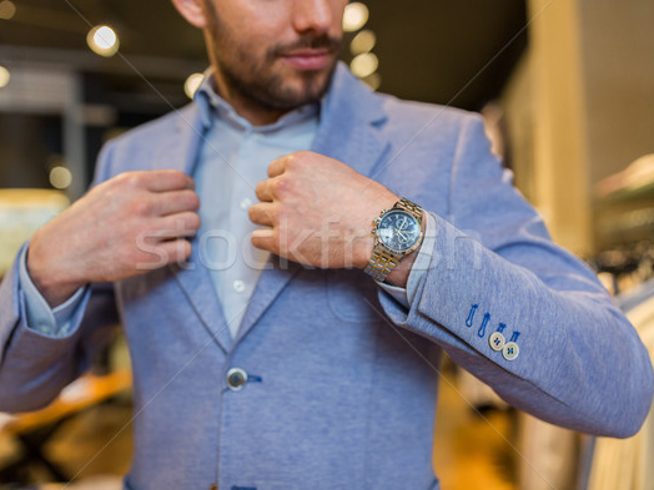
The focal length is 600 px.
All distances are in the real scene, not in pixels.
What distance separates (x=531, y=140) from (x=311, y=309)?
5.45 metres

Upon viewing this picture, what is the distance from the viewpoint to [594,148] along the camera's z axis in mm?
3121

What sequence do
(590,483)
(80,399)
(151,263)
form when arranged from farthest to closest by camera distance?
(80,399)
(590,483)
(151,263)

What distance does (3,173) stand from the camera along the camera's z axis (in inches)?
173

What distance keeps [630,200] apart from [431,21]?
13.7 ft

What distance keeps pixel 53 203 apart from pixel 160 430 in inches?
323

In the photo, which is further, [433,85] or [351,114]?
[433,85]

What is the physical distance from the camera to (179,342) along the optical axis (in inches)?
40.0

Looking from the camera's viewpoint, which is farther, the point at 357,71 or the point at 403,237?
the point at 357,71

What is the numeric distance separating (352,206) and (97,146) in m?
7.62

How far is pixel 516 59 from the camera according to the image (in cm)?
719

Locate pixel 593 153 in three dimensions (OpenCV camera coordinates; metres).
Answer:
(1.37, -0.47, 3.13)

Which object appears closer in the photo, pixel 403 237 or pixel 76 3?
pixel 403 237

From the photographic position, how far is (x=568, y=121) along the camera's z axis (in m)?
3.40

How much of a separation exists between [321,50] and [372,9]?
5123 millimetres

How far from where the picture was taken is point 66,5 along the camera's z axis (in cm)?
523

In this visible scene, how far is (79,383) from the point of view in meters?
3.62

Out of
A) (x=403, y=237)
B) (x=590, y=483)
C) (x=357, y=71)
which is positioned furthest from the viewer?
(x=357, y=71)

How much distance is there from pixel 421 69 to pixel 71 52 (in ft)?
14.6

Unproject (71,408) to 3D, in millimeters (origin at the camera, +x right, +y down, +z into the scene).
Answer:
(-1431, 917, 3318)

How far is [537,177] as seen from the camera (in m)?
5.05

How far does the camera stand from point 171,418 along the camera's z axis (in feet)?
3.33

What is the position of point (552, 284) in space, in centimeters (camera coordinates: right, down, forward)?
(35, 6, 94)
